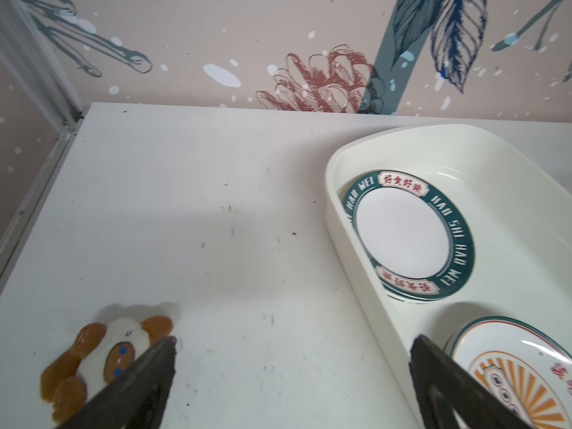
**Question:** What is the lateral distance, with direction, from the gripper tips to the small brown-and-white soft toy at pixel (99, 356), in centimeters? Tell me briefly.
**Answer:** Close to 16.5 centimetres to the left.

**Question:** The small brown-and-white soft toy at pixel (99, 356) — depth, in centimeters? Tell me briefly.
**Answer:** About 20.9 centimetres.

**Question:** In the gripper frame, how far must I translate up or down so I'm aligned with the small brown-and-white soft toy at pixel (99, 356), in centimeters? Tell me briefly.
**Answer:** Shift 11.3 centimetres down to line up.

